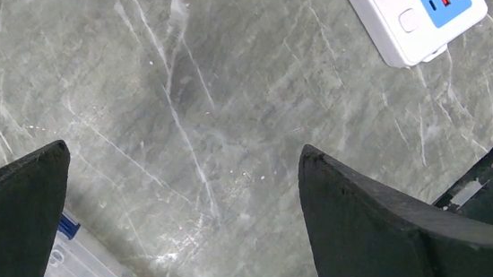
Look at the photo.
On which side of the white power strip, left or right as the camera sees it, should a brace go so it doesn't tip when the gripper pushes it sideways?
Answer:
right
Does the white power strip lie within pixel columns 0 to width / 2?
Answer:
no
